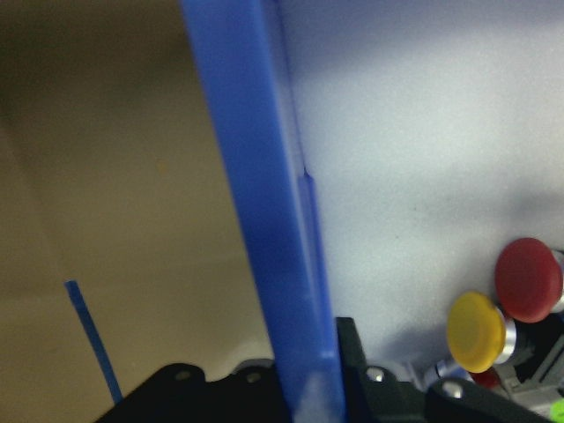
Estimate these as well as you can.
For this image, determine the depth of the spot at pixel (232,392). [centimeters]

About 10.5 centimeters.

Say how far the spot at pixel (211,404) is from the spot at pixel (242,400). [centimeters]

About 0.8 centimeters.

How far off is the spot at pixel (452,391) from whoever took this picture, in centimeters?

About 10.3 centimeters.

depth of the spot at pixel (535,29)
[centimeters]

About 22.5 centimeters.

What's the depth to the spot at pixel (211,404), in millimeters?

About 102 millimeters.

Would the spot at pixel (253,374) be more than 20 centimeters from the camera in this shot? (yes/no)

No.

